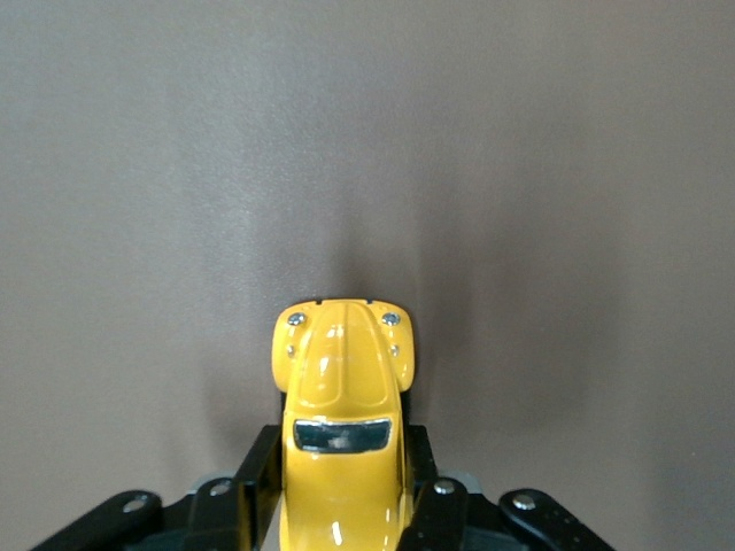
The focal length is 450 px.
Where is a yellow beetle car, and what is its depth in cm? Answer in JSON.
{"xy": [342, 352], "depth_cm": 13.5}
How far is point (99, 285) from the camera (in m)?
0.153
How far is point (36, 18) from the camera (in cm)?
14.3
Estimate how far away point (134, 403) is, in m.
0.158
